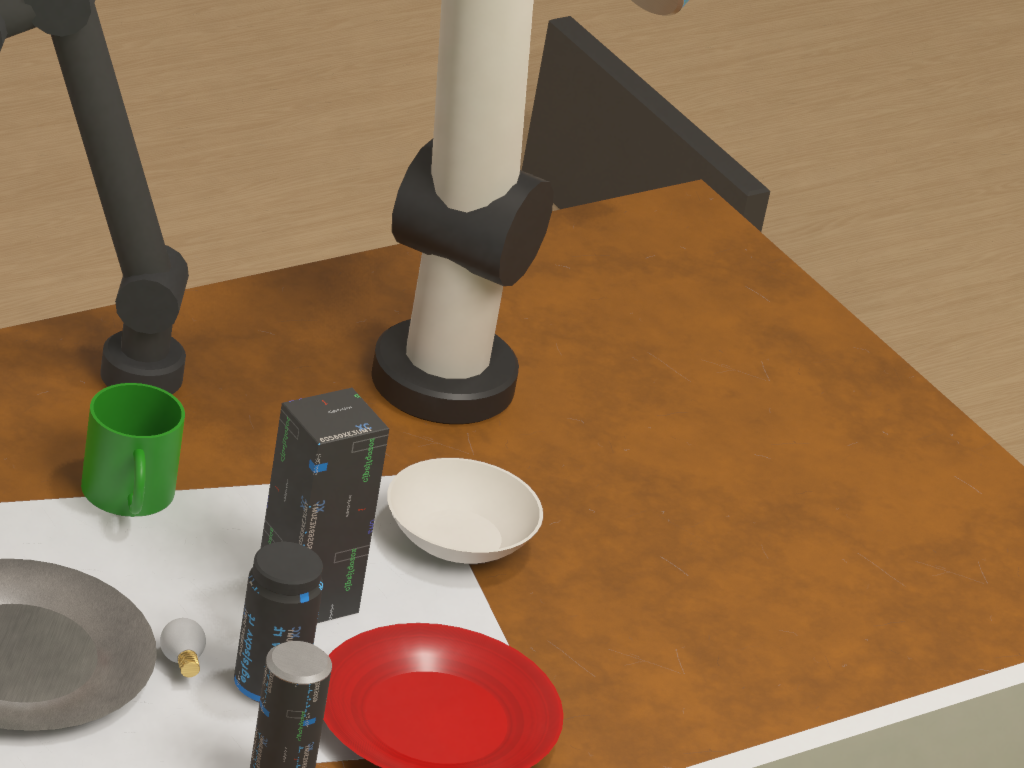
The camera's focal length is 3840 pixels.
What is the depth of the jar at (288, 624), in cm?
316.5
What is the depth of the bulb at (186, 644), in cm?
322.9
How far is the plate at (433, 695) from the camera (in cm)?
329.1
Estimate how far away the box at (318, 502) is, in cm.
330.7
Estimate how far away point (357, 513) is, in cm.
328.2
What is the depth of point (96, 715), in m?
3.164
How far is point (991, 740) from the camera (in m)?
3.089
